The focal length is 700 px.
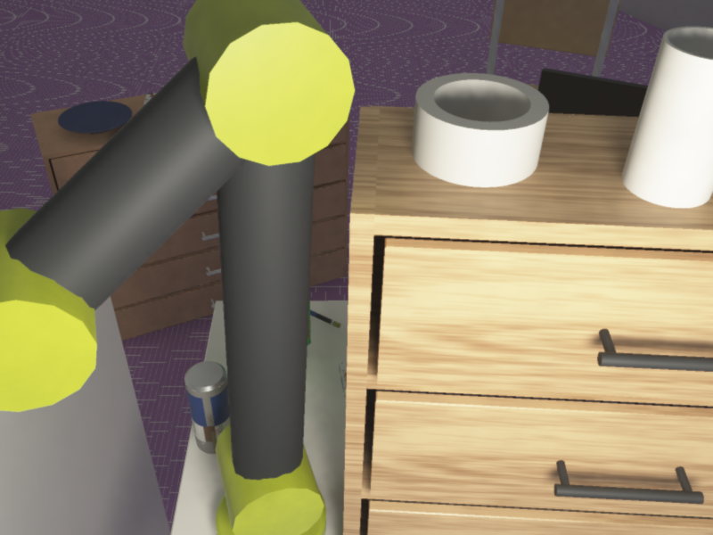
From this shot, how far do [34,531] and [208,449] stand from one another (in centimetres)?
23.7

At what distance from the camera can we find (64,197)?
1.598ft

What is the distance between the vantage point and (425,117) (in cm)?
53.5

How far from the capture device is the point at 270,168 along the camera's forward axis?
52.4 centimetres

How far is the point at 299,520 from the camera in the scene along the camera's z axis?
788 millimetres

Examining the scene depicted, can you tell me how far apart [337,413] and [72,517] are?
16.60 inches

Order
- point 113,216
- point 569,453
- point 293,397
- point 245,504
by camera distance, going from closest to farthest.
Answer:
point 113,216
point 569,453
point 293,397
point 245,504

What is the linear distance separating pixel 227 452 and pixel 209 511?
14.4cm

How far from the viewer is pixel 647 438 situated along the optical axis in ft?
2.06

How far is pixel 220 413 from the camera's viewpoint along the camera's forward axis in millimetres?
918

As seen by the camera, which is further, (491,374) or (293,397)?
(293,397)

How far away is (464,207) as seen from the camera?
519 millimetres

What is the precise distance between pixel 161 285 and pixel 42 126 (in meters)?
0.56

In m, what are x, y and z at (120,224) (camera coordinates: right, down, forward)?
(-0.162, -0.030, 0.483)

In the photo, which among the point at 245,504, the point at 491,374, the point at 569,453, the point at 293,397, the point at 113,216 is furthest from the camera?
the point at 245,504

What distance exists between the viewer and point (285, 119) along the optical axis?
485mm

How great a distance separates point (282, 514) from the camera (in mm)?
770

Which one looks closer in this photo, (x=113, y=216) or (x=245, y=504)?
(x=113, y=216)

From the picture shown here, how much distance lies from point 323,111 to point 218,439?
47.7 cm

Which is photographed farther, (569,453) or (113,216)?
(569,453)

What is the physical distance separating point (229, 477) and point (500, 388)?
34.7cm

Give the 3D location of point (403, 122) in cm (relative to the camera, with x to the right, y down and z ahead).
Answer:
(4.1, -12.8, 62.3)

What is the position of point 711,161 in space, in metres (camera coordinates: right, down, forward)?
(0.254, -0.075, 0.503)
